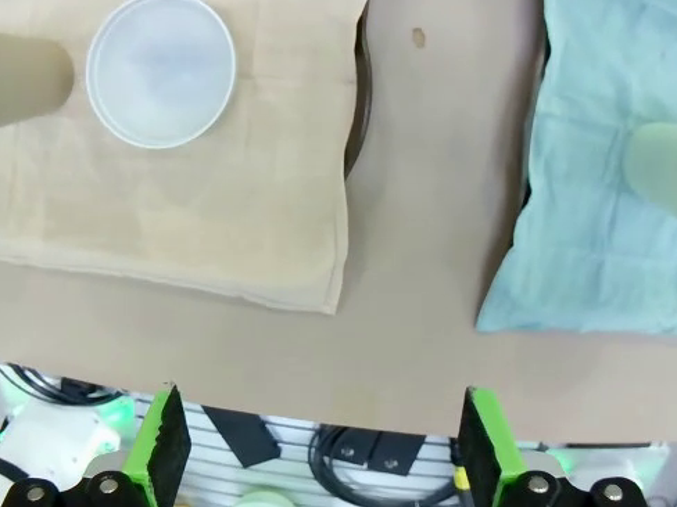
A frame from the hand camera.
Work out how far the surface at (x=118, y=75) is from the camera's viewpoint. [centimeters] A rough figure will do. 34
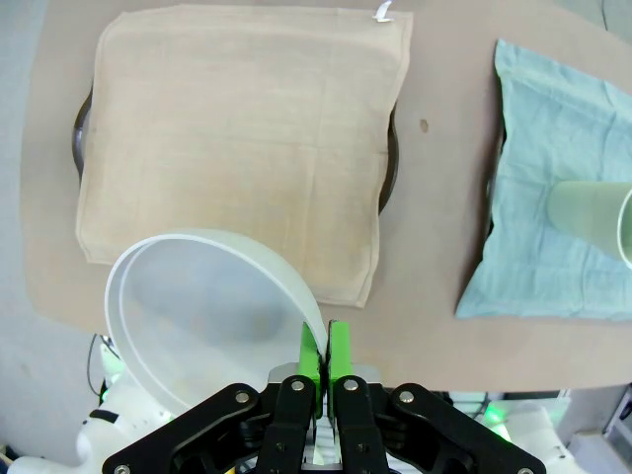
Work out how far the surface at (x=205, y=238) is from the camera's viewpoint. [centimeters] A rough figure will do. 13
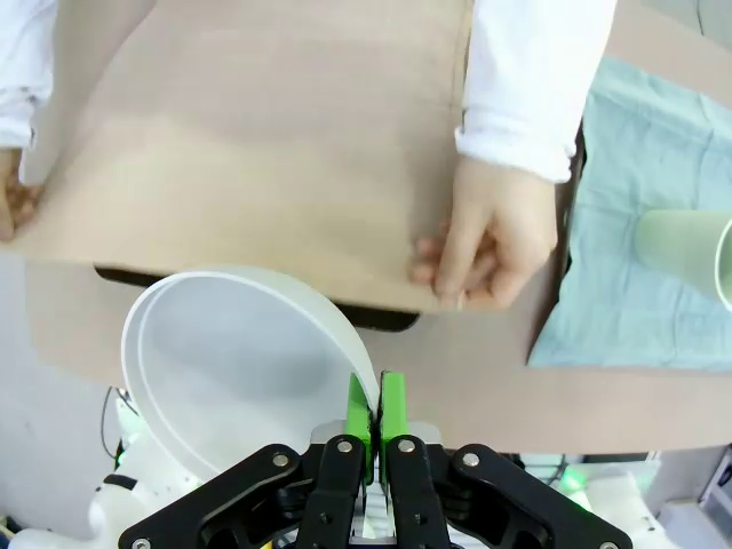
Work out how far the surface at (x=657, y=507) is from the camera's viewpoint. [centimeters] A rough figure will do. 156
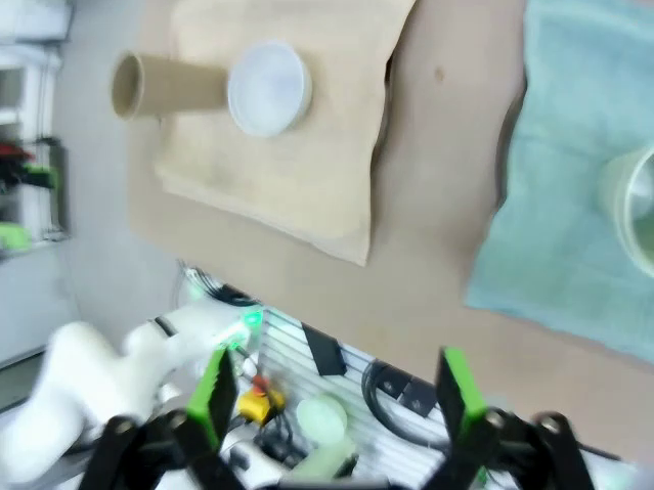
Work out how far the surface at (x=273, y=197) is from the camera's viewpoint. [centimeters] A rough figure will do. 48
